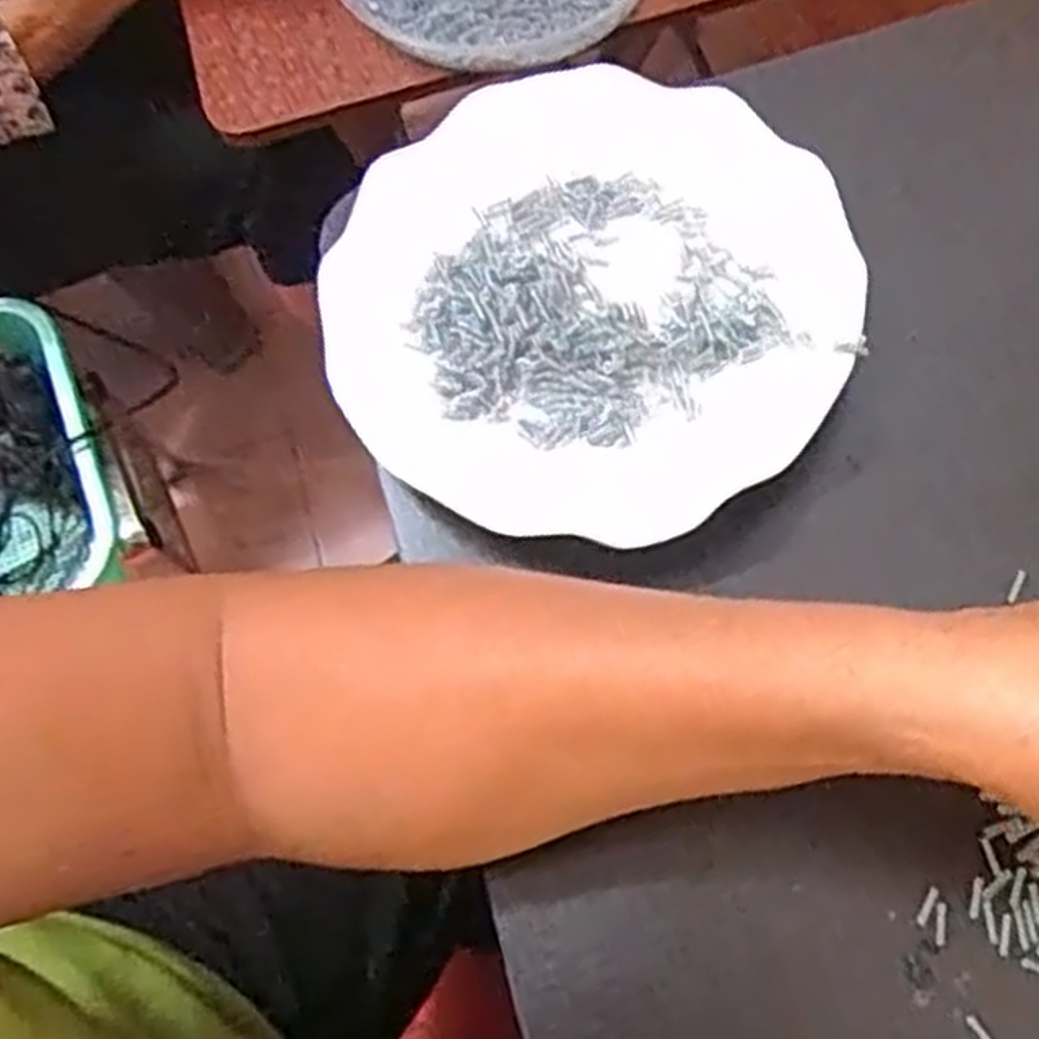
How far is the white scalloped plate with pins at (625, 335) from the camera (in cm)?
40.2
